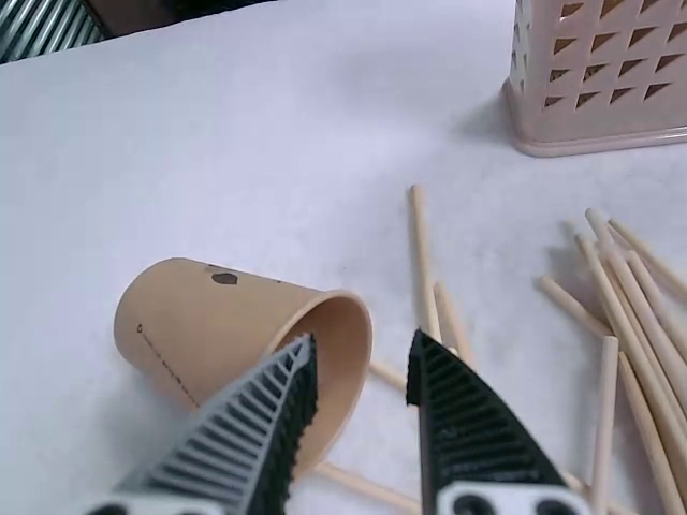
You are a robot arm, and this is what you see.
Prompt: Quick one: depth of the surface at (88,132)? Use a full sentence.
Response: Relative to the camera, the surface at (88,132) sits at a depth of 33 cm.

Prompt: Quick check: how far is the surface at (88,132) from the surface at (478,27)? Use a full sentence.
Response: Measured in 3D, the distance from the surface at (88,132) to the surface at (478,27) is 26 cm.

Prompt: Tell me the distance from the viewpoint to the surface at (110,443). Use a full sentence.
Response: In this image, the depth of the surface at (110,443) is roughly 20 cm.

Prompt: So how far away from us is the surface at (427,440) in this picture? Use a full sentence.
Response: The surface at (427,440) lies at roughly 10 cm from the camera.

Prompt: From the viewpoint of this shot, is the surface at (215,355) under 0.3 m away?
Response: yes

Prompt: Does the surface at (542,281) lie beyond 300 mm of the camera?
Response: no

